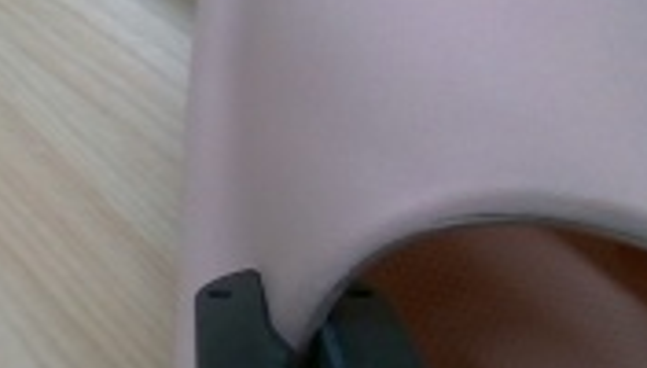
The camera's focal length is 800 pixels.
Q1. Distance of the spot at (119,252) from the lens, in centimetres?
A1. 16.8 cm, roughly.

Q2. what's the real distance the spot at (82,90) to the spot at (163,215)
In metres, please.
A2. 0.037 m

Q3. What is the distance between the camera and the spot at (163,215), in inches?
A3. Approximately 6.8 in.

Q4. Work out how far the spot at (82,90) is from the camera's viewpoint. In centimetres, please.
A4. It's about 18.3 cm away.

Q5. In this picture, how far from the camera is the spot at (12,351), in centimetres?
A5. Somewhere near 15.7 cm.

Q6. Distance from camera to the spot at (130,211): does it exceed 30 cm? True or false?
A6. false

